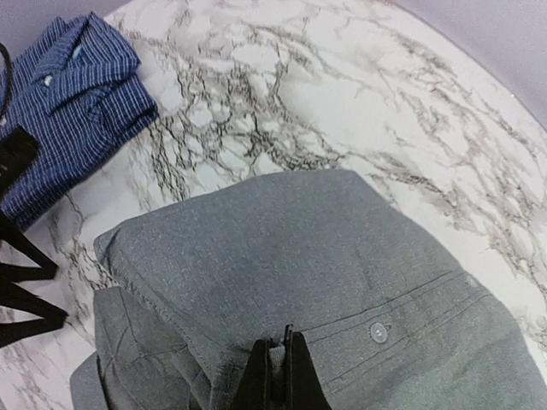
The spot at pixel column 58, row 351 — depth? Roughly is fine. Use a full sentence.
From where the picture was taken, the spot at pixel column 58, row 351 is about 19cm away.
The spot at pixel column 143, row 158 and the spot at pixel column 413, row 280: which is further from the camera? Use a full sentence.
Of the spot at pixel column 143, row 158 and the spot at pixel column 413, row 280, the camera is farther from the spot at pixel column 143, row 158.
Camera-to-spot at pixel column 13, row 214 range? Roughly is fine. Use a full sentence.
The distance between the lens and the spot at pixel column 13, row 214 is 21cm.
What is the Euclidean distance between the spot at pixel column 201, row 154 and the spot at pixel column 58, row 351? Roughly is fine. Use a full sentence.
From the spot at pixel column 201, row 154 to the spot at pixel column 58, row 351 it is 23cm.
